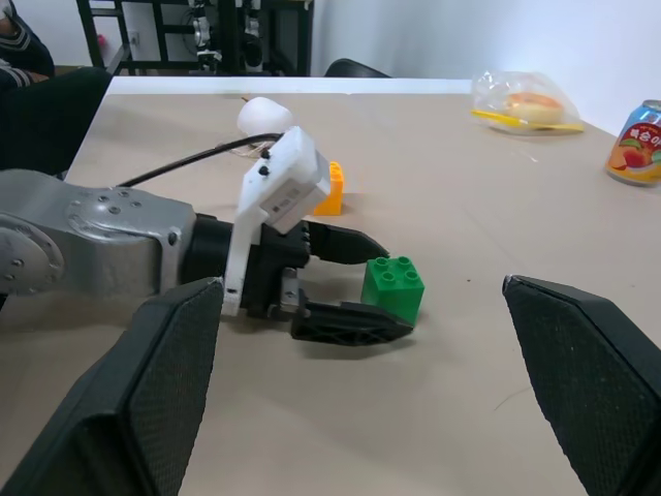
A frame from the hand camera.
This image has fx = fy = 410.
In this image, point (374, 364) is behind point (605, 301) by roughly 168 mm.
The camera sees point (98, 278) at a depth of 211 mm.
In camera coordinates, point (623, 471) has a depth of 63 mm.
